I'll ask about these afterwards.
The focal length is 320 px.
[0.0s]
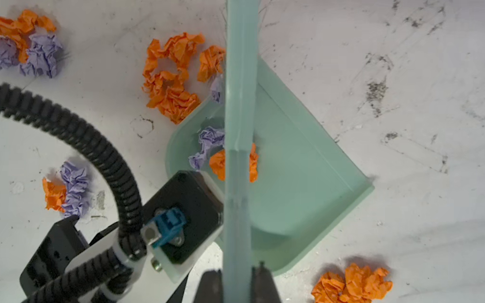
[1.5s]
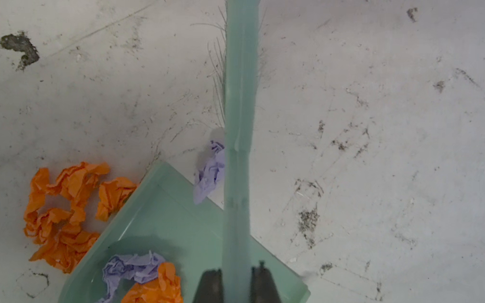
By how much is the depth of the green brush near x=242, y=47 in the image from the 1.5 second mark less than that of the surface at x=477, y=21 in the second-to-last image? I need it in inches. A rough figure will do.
6 inches

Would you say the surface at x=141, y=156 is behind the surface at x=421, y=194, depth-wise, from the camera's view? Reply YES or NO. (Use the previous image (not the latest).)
YES

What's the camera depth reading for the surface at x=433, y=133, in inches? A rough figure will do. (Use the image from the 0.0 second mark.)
10 inches

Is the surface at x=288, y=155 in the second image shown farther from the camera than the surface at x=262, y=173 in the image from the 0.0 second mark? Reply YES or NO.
NO

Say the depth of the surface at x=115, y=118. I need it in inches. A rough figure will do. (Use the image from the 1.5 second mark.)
10 inches

